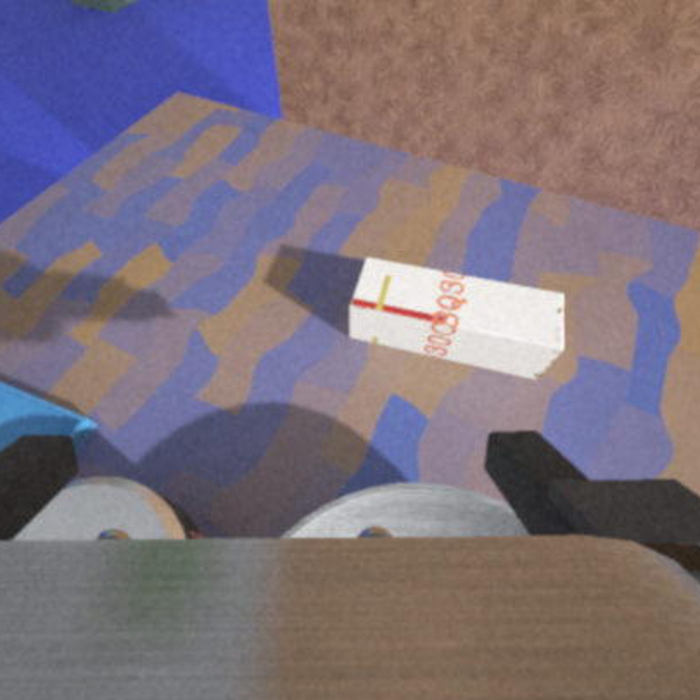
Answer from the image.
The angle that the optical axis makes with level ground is 59°.
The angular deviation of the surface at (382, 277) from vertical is 90°.
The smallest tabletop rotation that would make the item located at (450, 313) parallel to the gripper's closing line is 18°.
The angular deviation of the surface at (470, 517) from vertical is 31°.
